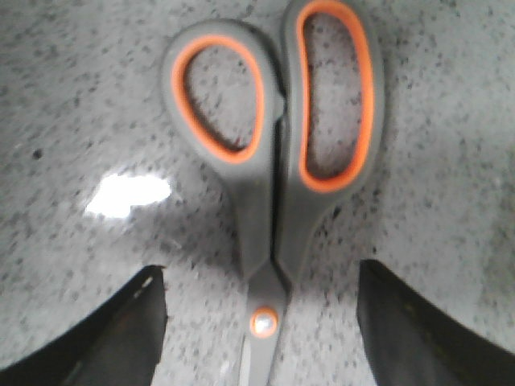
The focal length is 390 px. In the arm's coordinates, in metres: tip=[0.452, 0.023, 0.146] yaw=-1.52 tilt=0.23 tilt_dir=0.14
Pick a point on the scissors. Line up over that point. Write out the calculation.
Scissors: pixel (279, 200)
Spot straight below the gripper: (263, 257)
Offset right in the picture ≈ 0.007 m
Offset up in the picture ≈ 0.022 m
Picture right, in the arm's axes = (cos(yaw), sin(yaw)) = (cos(-1.52), sin(-1.52)) = (0.051, -0.999)
Picture up, in the arm's axes = (-sin(yaw), cos(yaw)) = (0.999, 0.051)
Move = offset right × picture right + offset up × picture up = 0.007 × (0.051, -0.999) + 0.022 × (0.999, 0.051) = (0.022, -0.006) m
Target = tip + move = (0.452, 0.023) + (0.022, -0.006) = (0.474, 0.017) m
Distance to move = √(0.022² + (-0.006)²) = 0.023 m
Lined up before the move (within 0.02 m)? 0.023 ≥ 0.02, so no
